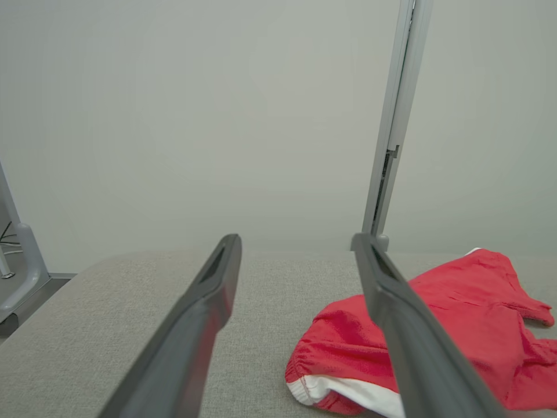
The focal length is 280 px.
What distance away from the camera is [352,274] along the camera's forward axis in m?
0.419

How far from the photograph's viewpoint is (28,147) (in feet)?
2.454

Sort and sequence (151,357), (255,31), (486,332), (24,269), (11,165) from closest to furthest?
1. (151,357)
2. (486,332)
3. (255,31)
4. (11,165)
5. (24,269)

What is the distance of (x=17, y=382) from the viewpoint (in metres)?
0.264

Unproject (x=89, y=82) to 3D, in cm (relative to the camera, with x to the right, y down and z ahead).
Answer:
(-43.2, -29.0, 68.8)

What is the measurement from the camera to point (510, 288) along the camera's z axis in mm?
342

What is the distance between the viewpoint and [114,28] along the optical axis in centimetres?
64.5

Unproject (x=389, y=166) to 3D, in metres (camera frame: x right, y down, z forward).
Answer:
(0.305, -0.116, 0.756)

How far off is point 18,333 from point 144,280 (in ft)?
0.461

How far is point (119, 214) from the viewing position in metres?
0.817

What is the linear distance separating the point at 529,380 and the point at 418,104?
0.649 meters

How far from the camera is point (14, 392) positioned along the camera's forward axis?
25.4cm

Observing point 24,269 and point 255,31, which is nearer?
point 255,31

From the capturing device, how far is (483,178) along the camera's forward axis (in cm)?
75.2

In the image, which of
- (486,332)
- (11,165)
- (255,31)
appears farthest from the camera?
(11,165)

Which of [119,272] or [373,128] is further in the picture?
[373,128]

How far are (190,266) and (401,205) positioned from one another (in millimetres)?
609

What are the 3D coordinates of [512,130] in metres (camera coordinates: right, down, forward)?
(0.627, -0.214, 0.701)

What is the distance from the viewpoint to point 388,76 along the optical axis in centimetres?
67.1

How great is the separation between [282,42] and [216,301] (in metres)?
0.698

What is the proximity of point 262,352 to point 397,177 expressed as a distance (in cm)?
63.4

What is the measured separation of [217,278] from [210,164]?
704 mm
